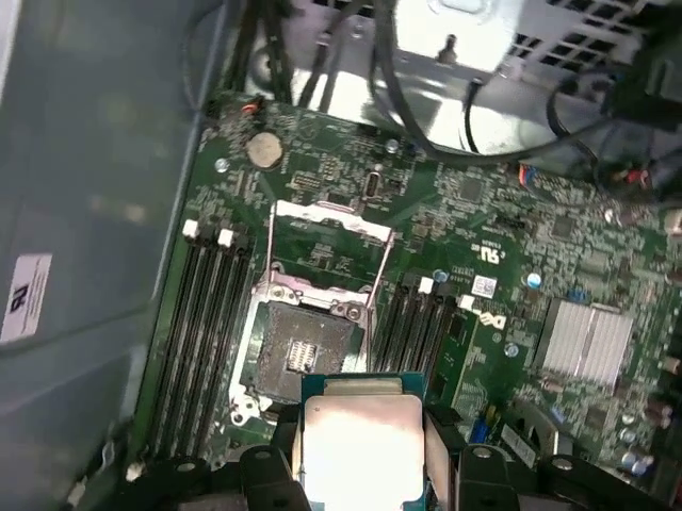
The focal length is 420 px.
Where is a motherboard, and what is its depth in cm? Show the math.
Position in the image: (335, 250)
Opposite edges: (168, 270), (660, 376)
Size in pixels = √((660 − 168)² + (376 − 270)²) = 503 px
True size ≈ 30.3 cm
Distance from the camera = focal length × true size ÷ size in pixels = 420 × 30.3 ÷ 503 = 25.3 cm
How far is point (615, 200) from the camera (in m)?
0.246
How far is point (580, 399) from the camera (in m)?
0.253
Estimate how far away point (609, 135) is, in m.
0.239
